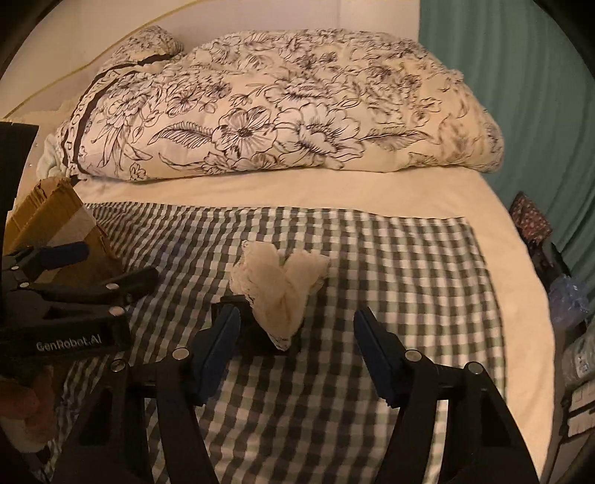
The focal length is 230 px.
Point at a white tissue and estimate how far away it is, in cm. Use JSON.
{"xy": [275, 289], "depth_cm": 15.2}
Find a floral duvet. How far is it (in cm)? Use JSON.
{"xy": [344, 99], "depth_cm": 30.0}
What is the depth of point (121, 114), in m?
0.31
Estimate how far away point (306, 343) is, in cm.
18.3
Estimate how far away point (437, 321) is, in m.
0.18
